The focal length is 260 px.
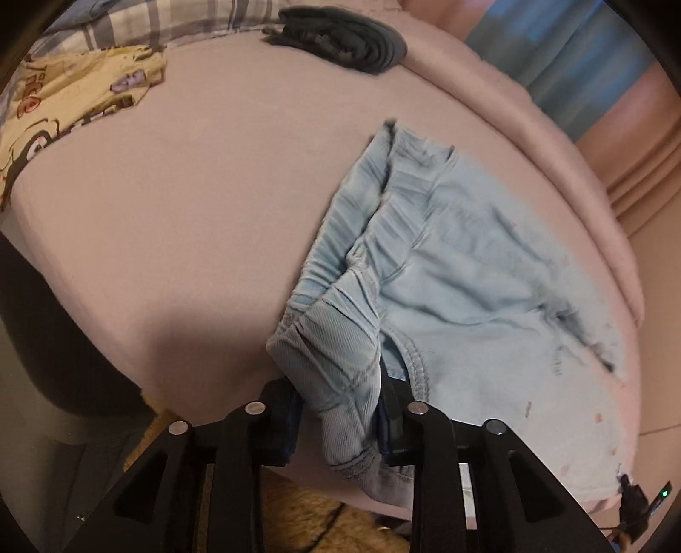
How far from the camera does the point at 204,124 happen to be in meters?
0.17

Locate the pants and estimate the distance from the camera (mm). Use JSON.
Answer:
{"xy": [468, 297], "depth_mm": 150}

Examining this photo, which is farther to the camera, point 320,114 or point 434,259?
point 320,114

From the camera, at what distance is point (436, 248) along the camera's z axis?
0.490ft

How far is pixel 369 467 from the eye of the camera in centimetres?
7.9

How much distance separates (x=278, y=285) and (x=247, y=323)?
0.03 meters

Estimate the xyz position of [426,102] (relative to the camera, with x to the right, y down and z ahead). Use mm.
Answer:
(154, -312, 341)

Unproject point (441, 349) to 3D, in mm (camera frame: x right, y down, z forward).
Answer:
(56, 33, 129)

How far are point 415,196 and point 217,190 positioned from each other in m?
0.13

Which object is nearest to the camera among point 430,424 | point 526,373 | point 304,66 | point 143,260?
point 430,424

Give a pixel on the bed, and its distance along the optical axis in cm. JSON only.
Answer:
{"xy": [191, 221], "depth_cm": 13.7}

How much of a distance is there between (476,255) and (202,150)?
217 millimetres

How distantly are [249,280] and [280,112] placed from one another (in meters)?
0.17

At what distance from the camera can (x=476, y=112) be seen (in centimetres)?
42.3

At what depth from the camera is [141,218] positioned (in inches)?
4.97

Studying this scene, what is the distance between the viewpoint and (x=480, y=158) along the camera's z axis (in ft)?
1.02

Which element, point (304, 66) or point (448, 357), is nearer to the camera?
point (448, 357)

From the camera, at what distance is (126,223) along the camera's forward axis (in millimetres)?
122

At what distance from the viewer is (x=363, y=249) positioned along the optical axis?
131 millimetres
